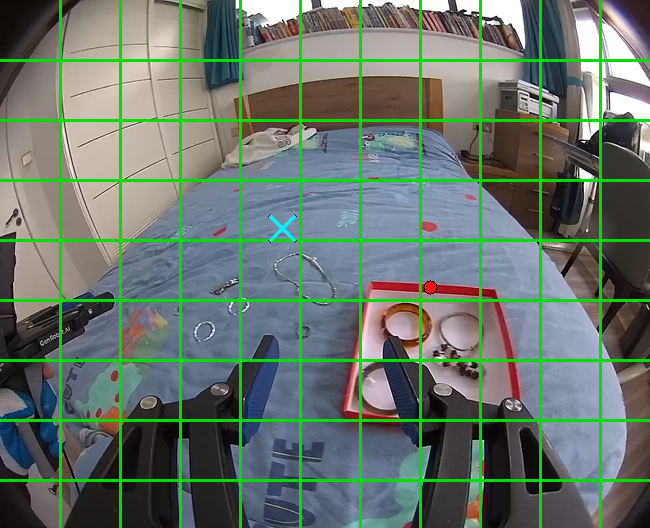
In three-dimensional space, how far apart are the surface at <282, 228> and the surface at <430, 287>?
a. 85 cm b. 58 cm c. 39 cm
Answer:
c. 39 cm
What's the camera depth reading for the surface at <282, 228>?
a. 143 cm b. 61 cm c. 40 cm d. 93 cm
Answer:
b. 61 cm
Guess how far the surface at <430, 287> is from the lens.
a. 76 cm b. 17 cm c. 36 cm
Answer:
c. 36 cm
